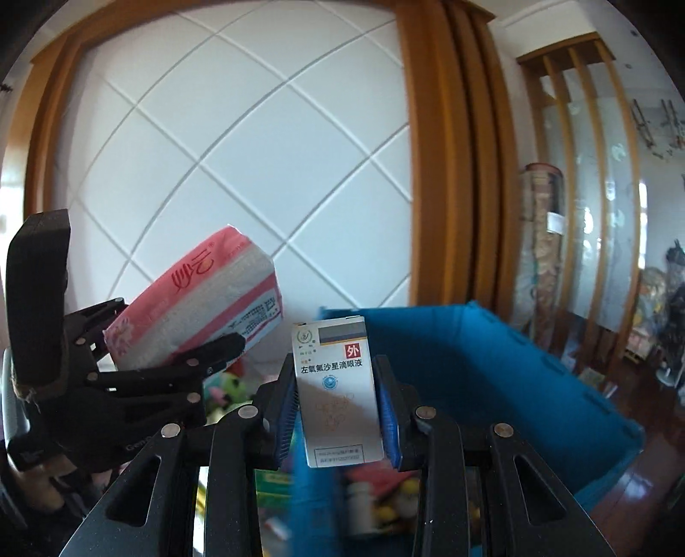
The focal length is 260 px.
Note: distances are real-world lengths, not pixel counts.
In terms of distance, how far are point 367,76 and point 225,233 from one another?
0.99 metres

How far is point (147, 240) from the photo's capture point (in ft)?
2.41

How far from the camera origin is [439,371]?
2.154 ft

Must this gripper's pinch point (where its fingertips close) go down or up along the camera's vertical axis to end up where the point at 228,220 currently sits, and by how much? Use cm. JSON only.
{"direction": "up", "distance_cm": 27.2}

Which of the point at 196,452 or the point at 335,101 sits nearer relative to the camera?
the point at 196,452

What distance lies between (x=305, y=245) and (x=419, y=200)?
40.9cm

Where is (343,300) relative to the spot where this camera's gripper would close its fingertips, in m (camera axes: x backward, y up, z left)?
(-0.823, 0.009, -0.023)

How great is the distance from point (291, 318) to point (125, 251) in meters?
0.68

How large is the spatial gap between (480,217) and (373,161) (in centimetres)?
43.9

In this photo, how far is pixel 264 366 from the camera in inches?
35.86

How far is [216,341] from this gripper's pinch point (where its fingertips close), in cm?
7.2

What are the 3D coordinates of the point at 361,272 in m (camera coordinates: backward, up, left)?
(-0.939, 0.072, -0.086)

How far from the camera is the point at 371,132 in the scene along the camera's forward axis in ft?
2.67

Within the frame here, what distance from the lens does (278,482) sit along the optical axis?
36.0 cm

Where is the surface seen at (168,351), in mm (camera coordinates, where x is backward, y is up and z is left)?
(-119, -32, 91)

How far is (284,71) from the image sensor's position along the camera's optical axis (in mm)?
680

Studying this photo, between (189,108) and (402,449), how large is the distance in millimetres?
1044

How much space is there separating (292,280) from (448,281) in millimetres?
547

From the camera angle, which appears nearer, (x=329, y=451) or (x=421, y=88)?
(x=329, y=451)

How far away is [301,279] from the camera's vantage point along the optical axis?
89.8 cm

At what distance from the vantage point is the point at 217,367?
136 mm

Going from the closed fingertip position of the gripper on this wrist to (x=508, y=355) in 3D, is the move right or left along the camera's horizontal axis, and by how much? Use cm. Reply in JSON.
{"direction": "right", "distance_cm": 34.3}

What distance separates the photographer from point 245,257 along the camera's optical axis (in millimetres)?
143

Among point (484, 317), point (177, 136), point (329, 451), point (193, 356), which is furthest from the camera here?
point (177, 136)

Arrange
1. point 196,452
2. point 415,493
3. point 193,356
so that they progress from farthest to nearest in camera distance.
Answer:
point 415,493 → point 193,356 → point 196,452

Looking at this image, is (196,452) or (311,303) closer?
(196,452)

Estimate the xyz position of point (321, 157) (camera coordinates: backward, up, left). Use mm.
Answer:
(-805, 455, 54)
